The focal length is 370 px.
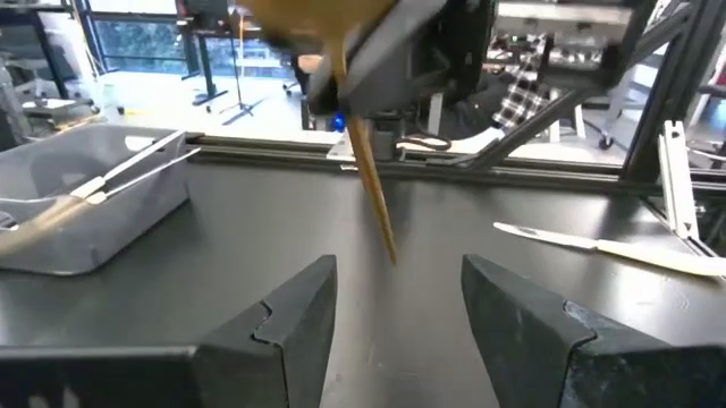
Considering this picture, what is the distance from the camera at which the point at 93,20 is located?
396.3 centimetres

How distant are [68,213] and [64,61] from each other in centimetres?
444.6

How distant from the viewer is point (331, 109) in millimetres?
128

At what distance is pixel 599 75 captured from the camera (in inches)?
6.32

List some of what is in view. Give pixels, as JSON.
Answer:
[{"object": "spoon handle", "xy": [372, 198]}]

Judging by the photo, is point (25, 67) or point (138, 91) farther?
point (138, 91)

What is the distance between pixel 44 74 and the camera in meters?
3.423

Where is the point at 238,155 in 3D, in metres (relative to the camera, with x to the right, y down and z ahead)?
(-0.202, -0.082, 0.580)

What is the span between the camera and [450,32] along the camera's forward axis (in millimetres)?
155

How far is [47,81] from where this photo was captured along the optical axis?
3458 mm

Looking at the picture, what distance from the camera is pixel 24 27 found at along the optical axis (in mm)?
3143

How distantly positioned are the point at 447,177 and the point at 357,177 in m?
0.132

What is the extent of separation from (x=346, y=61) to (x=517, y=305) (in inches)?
3.60

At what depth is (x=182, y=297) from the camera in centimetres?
31.3

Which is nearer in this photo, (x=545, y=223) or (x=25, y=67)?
(x=545, y=223)

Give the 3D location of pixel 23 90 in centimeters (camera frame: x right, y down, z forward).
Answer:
(-306.5, -105.0, 325.1)

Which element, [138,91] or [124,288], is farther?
[138,91]

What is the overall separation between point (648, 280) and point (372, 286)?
0.263m
